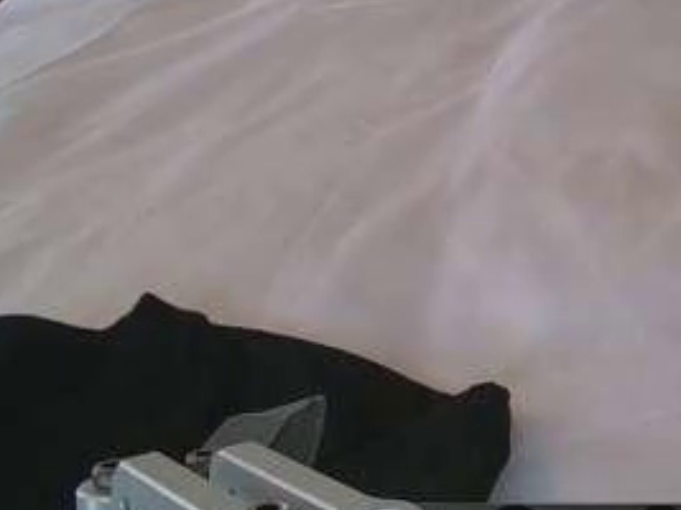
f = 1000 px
Let me know the depth of the surface at (70, 473).
=> 37.6 centimeters
Give me the range from the camera to the surface at (598, 189).
=> 47.2 centimeters
How far back from the lens is the surface at (432, 253)?
=> 45.9 centimeters
